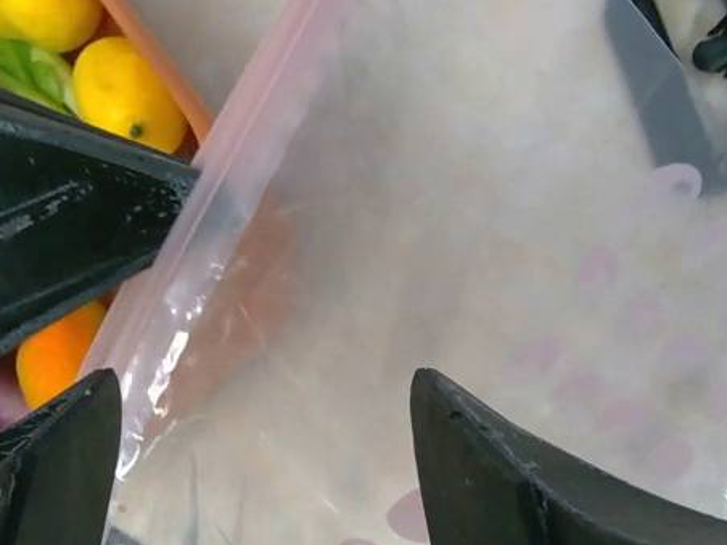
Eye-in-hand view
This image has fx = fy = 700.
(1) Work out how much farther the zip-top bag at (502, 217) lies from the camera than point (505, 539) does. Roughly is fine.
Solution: 32 centimetres
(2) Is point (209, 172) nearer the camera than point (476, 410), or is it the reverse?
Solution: Point (476, 410)
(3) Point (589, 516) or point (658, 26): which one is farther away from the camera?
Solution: Point (658, 26)
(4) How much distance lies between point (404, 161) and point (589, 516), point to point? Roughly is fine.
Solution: 37 centimetres
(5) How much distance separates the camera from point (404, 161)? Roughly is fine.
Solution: 43 centimetres
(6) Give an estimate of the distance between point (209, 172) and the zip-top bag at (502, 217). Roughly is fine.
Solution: 28 centimetres
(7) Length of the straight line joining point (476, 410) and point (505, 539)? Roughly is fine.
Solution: 3 centimetres
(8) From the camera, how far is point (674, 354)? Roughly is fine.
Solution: 38 centimetres
